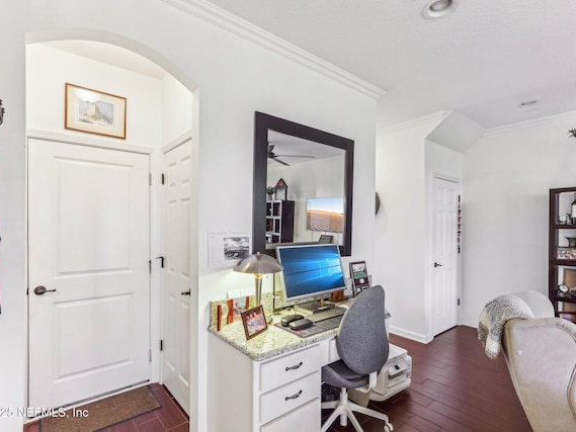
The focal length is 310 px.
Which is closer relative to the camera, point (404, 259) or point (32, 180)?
point (32, 180)

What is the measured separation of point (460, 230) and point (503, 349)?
2.98m

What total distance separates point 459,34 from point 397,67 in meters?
0.52

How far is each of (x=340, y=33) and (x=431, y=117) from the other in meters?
1.98

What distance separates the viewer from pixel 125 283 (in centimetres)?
256

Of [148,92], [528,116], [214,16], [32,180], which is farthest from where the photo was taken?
[528,116]

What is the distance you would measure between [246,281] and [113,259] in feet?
4.05

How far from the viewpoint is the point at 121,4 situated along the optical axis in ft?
5.17

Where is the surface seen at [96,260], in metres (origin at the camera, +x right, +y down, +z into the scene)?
(-1.47, 0.34, 2.44)

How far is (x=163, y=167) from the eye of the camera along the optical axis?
106 inches

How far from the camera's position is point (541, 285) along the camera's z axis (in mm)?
3551

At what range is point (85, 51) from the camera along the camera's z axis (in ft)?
7.54

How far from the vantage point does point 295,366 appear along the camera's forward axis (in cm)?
162

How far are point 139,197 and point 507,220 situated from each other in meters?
4.24

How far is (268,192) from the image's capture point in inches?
81.9

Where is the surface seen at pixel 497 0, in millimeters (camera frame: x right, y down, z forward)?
(1148, -1180, 1639)

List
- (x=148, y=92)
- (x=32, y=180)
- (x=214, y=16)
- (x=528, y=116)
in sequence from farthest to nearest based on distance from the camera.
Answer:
(x=528, y=116)
(x=148, y=92)
(x=32, y=180)
(x=214, y=16)

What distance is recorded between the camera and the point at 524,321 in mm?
1475

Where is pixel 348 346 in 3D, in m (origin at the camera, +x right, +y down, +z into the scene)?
(0.35, 0.74, 1.73)

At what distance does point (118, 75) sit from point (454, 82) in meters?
2.84

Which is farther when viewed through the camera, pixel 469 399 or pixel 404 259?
pixel 404 259

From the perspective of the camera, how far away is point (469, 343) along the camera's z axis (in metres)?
3.53

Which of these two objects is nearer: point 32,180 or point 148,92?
point 32,180
